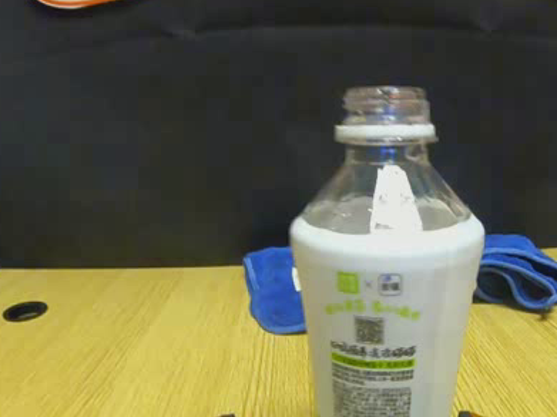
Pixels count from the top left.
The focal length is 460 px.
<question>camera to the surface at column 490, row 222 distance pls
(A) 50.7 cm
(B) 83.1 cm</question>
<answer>(A) 50.7 cm</answer>
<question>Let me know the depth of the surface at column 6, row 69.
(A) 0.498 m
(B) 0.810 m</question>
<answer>(A) 0.498 m</answer>
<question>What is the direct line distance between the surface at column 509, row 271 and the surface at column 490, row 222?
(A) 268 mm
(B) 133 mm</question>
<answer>(B) 133 mm</answer>
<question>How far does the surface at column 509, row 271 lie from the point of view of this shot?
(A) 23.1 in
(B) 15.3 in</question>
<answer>(B) 15.3 in</answer>
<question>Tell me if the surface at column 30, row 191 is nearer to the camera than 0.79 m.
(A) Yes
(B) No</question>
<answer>(A) Yes</answer>
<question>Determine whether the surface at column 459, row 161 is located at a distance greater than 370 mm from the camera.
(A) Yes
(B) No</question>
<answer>(A) Yes</answer>
